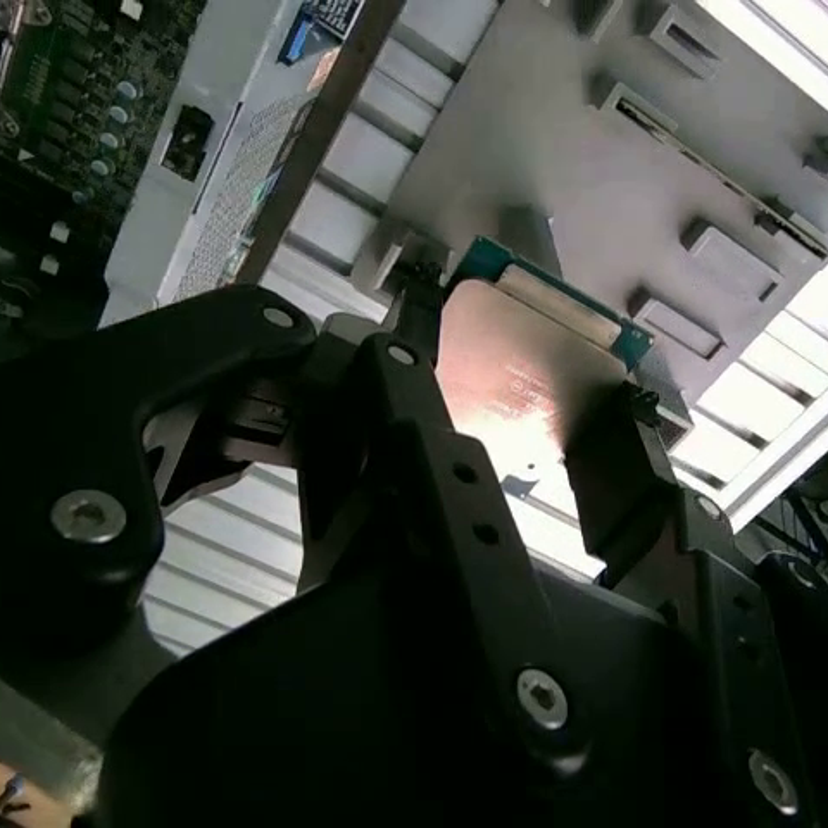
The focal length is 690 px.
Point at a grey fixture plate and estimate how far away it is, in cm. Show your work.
Location: (523, 137)
Edges: (467, 64), (810, 277)
Size in the image = sqrt((810 - 467)^2 + (277 - 64)^2) = 404 px
Physical size: about 21.7 cm
Depth = focal length * physical size / size in the image = 690 * 21.7 / 404 = 37.1 cm
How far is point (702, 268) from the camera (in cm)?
37.4
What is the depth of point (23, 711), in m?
0.06
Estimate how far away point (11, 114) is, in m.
0.32
